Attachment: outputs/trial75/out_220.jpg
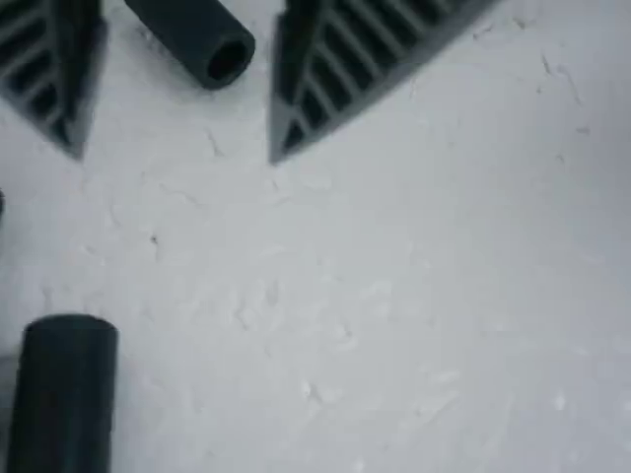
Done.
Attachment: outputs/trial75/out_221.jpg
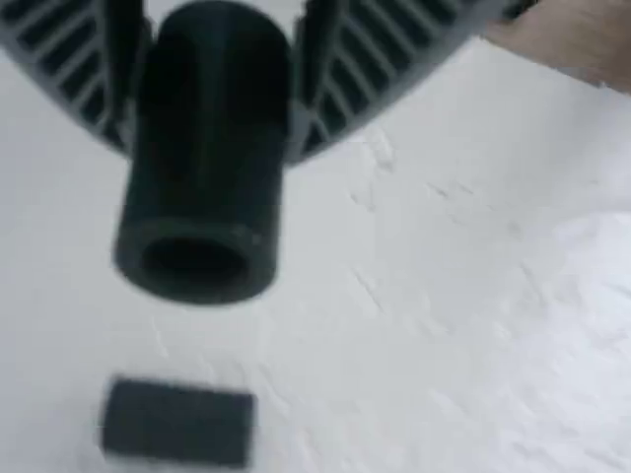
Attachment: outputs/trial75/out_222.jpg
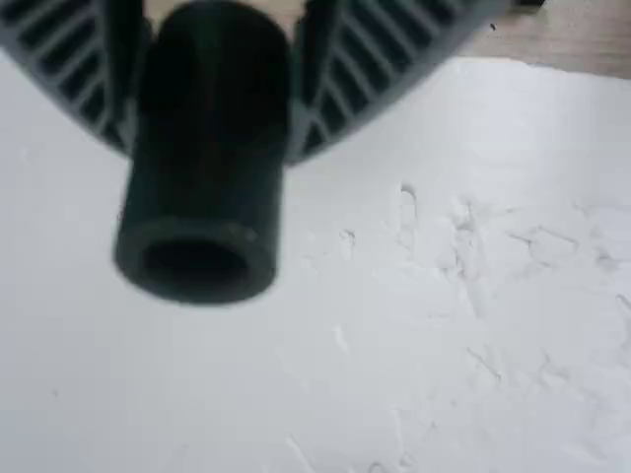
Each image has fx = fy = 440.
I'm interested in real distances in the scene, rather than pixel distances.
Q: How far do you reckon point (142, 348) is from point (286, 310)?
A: 8.7 centimeters
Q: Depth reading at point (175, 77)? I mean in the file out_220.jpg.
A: 17.7 centimeters
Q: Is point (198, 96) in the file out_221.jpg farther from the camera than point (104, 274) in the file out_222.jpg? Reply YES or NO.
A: NO
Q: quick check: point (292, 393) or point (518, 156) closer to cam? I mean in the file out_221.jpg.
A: point (518, 156)
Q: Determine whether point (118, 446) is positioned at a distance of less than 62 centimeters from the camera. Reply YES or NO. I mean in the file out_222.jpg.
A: YES
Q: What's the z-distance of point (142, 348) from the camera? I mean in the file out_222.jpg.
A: 26.0 centimeters
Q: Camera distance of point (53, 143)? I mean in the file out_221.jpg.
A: 22.5 centimeters
